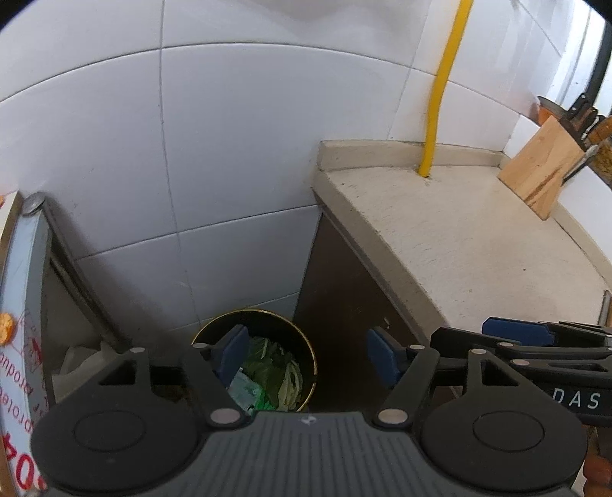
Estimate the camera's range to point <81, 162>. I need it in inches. 8.5
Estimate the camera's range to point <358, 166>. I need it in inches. 15.4
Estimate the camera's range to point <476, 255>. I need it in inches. 12.3
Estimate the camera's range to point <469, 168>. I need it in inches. 20.3
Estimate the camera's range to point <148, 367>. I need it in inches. 2.9
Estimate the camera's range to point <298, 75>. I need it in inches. 10.6
